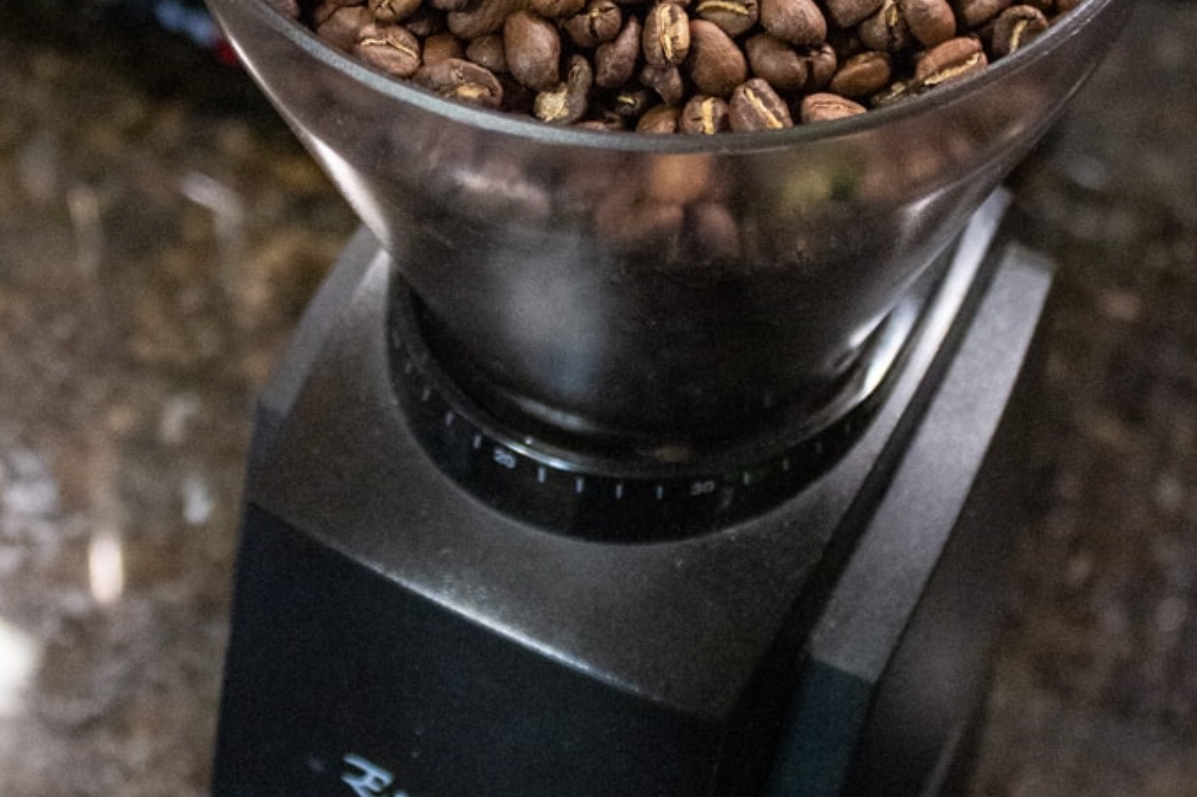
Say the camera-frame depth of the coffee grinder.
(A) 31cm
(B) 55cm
B
